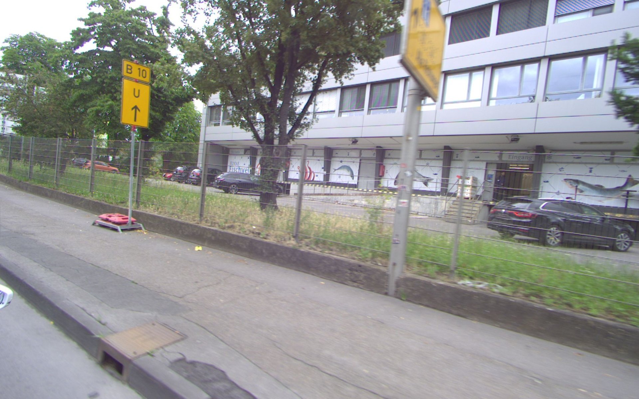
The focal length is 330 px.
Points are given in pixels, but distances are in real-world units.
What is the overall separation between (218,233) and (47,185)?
930 cm

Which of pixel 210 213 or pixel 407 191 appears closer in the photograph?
pixel 407 191

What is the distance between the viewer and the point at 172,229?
22.9ft

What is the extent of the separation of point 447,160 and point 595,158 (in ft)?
23.5

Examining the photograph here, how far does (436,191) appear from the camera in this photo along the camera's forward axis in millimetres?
18278

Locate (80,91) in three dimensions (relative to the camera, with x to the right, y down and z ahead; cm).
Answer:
(-950, -445, 1296)

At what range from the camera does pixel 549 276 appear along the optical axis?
12.9 feet

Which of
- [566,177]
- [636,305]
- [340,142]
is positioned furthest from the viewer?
[340,142]

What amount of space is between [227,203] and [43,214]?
4673 mm

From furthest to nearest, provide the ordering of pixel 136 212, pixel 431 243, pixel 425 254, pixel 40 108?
1. pixel 40 108
2. pixel 136 212
3. pixel 431 243
4. pixel 425 254

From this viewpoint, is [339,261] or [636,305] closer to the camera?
[636,305]

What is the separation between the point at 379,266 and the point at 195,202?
5008 mm

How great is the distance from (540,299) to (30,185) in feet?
49.9

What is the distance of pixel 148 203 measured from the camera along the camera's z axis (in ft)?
26.9

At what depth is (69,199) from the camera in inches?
390

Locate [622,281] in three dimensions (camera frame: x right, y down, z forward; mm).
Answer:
(4262, 986, 4636)

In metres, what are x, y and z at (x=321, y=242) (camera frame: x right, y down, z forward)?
(0.01, 0.55, 5.48)

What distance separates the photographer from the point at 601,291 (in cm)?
376

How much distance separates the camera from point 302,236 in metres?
5.79

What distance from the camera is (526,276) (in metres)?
4.11

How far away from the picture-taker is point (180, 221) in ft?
22.5

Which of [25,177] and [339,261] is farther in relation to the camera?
[25,177]

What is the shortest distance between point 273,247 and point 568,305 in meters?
3.97
